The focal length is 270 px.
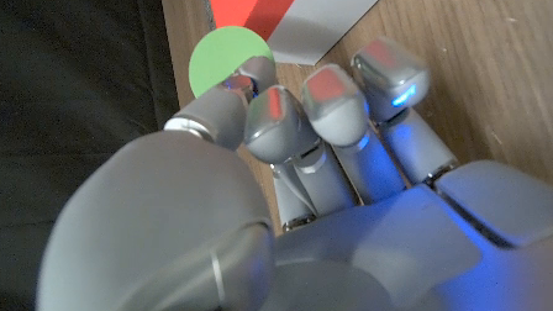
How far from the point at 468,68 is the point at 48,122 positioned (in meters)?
0.647

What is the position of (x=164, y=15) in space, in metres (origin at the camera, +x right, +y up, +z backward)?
(-0.258, 0.304, -0.672)

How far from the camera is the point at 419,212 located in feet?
0.226

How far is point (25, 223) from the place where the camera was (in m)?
0.502

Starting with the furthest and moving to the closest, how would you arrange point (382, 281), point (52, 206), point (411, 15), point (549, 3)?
point (52, 206) → point (411, 15) → point (549, 3) → point (382, 281)

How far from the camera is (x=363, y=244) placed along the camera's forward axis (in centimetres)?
6.8

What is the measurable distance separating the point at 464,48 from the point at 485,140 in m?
0.044

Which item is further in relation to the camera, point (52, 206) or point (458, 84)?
point (52, 206)

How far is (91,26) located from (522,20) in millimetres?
721

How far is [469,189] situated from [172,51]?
0.679 m

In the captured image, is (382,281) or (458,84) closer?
(382,281)

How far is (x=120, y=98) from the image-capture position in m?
0.602

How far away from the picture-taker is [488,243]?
55 mm

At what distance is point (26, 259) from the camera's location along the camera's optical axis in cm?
49.4

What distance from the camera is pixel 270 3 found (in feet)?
0.489

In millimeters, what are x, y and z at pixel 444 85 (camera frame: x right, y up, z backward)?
(93, 35, -139)

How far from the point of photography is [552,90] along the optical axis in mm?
101

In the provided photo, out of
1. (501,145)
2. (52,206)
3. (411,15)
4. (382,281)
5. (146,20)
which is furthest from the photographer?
(146,20)

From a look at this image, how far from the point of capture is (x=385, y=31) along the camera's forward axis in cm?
16.7

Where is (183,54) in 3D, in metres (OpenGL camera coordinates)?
(-0.184, 0.188, -0.575)

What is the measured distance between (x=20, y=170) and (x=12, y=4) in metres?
0.286

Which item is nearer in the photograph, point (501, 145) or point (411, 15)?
point (501, 145)

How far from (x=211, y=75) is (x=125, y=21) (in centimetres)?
63.6
